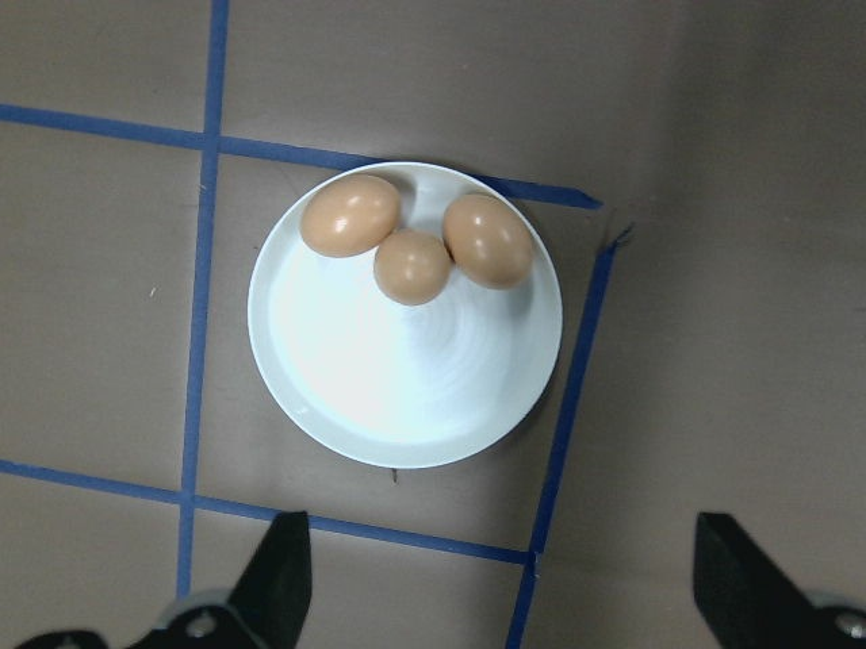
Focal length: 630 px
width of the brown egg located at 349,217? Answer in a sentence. From the image, the width of the brown egg located at 349,217 is estimated at 5.0 cm.
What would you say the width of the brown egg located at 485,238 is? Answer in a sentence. The breadth of the brown egg located at 485,238 is about 5.6 cm.
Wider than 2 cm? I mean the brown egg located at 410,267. yes
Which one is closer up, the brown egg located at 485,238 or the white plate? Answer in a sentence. In the depth comparison of the brown egg located at 485,238 and the white plate, the closer one is the brown egg.
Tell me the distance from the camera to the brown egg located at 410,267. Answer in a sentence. In this image, the depth of the brown egg located at 410,267 is roughly 32.4 cm.
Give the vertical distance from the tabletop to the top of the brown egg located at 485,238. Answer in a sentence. Measured up from the tabletop, the highest point of the brown egg located at 485,238 is at 3.9 cm.
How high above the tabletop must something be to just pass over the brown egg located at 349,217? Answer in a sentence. The top of the brown egg located at 349,217 is 3.8 cm above the tabletop.
